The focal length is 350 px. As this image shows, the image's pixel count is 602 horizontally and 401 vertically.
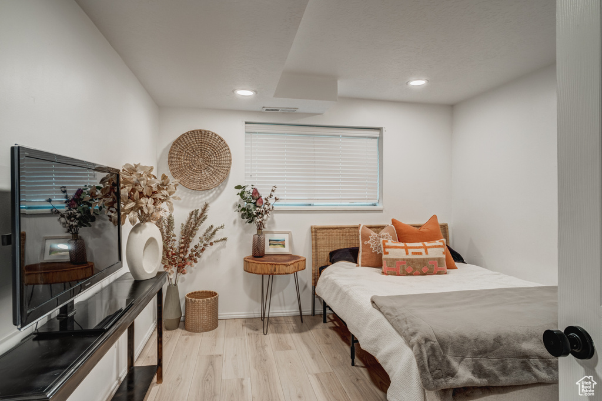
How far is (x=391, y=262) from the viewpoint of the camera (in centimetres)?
312

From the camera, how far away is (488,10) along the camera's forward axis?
209cm

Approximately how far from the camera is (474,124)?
3814mm

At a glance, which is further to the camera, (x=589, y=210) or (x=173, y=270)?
(x=173, y=270)

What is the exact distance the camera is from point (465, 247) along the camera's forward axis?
3.97 m

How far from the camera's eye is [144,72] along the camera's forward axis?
263cm

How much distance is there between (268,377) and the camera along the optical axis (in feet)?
8.13

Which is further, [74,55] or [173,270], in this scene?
[173,270]

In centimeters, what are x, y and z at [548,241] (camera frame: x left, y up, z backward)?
(-211, -35, -295)

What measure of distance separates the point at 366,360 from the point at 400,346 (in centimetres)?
104

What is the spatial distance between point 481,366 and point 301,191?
2.57 metres

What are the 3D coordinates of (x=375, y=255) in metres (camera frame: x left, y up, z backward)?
(-0.74, -0.55, -3.46)

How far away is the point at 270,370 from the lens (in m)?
2.58

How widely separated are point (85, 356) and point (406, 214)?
11.6 feet

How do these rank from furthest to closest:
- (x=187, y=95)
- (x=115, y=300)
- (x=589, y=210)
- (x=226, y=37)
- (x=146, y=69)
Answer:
(x=187, y=95) > (x=146, y=69) > (x=226, y=37) > (x=115, y=300) > (x=589, y=210)

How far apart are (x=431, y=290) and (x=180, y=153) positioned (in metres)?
2.72

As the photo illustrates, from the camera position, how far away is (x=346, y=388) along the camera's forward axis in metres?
2.30

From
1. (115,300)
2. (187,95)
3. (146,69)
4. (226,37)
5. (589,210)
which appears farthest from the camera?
(187,95)

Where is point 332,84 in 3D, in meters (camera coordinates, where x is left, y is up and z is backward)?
(-0.30, 1.11, -3.33)

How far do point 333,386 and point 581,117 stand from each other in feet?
7.23

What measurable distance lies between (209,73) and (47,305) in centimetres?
197

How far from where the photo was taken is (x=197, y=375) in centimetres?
249

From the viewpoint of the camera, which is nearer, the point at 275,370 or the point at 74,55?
the point at 74,55
